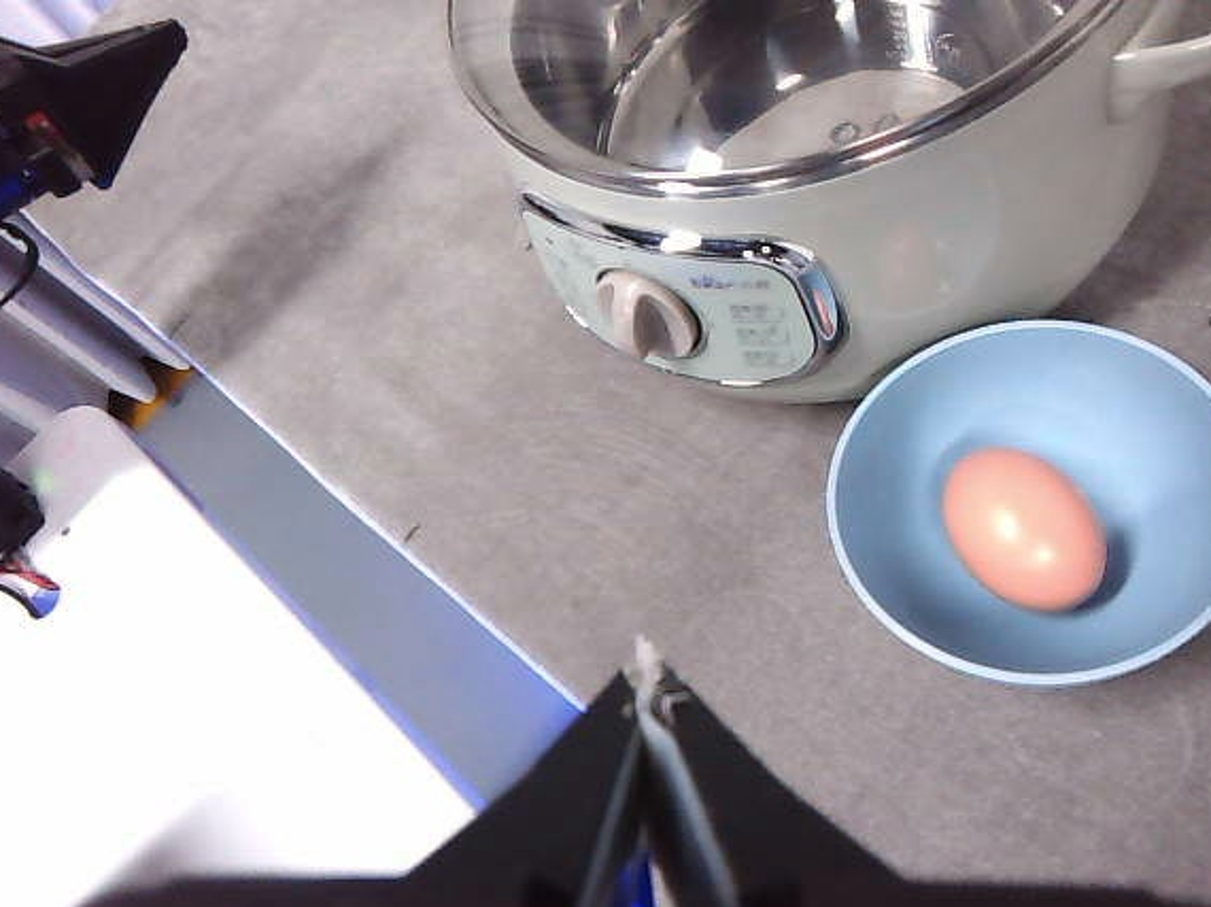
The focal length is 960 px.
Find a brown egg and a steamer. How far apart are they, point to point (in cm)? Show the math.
Brown egg: pixel (1027, 527), depth ≈ 30.4 cm
Steamer: pixel (844, 236), depth ≈ 28.5 cm
Difference across the image ≈ 10.7 cm
Depth difference = 30.4 − 28.5 = 1.9 cm
Total distance = √(difference across the image² + depth difference²) = √(10.7² + 1.9²) = 10.9 cm
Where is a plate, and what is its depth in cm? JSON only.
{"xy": [887, 478], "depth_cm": 33.5}
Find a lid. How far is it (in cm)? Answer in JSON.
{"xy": [780, 75], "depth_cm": 44.4}
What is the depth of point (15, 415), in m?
1.58
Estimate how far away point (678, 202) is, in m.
0.28
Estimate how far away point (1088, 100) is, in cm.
27.4
